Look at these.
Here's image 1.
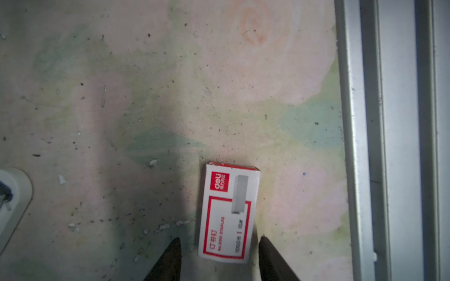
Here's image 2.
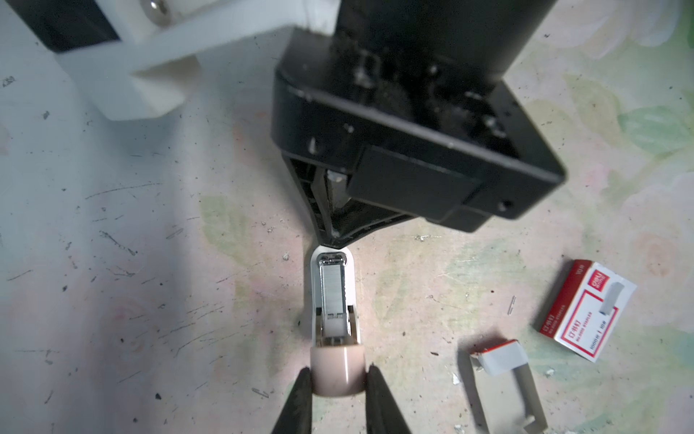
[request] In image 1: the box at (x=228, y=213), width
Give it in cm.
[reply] 3.0 centimetres
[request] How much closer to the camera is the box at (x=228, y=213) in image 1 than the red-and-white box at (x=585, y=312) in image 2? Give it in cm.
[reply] 5.9 centimetres
